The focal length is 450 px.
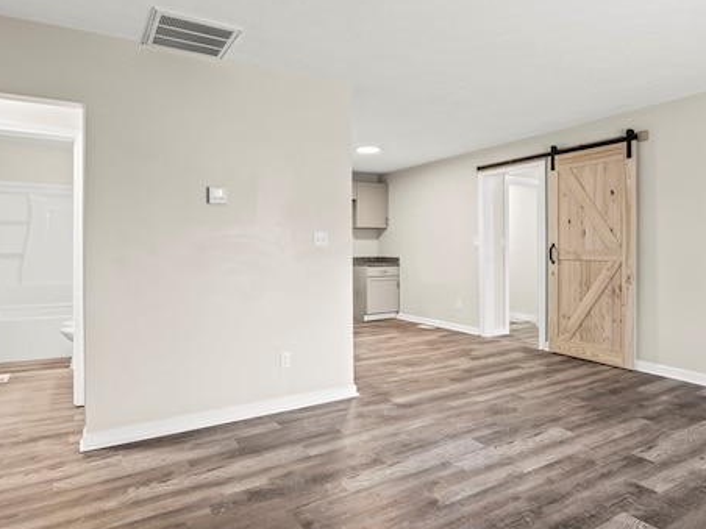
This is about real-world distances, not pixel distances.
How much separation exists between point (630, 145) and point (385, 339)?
138 inches

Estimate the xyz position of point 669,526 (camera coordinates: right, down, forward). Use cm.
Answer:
(135, 112, 191)

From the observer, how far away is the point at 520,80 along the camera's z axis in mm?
3532

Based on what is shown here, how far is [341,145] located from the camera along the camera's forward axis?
3.60m

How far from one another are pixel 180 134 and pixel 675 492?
3.43m

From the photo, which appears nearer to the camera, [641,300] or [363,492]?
[363,492]

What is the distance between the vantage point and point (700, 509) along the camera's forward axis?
6.69 ft

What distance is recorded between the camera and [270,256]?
332cm

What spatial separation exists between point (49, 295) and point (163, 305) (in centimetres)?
372

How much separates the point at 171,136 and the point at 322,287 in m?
1.51

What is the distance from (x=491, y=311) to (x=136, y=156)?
479 centimetres

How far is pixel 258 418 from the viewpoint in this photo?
3213 millimetres

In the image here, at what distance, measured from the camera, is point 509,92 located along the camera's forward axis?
3.82 m

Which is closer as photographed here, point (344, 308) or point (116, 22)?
point (116, 22)

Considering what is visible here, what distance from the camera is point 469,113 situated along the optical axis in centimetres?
438

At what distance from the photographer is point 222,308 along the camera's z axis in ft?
10.3

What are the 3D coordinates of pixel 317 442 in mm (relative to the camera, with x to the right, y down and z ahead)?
(-217, 1104, 2818)

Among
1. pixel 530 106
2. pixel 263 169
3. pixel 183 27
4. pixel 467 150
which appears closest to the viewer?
pixel 183 27

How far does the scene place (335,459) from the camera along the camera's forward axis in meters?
2.59

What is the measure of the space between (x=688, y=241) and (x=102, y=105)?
15.3ft

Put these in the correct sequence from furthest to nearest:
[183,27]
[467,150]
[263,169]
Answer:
[467,150] > [263,169] > [183,27]

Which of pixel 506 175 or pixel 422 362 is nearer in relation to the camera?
pixel 422 362

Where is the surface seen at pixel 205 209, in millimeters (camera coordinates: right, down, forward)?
(-999, -372, 3081)
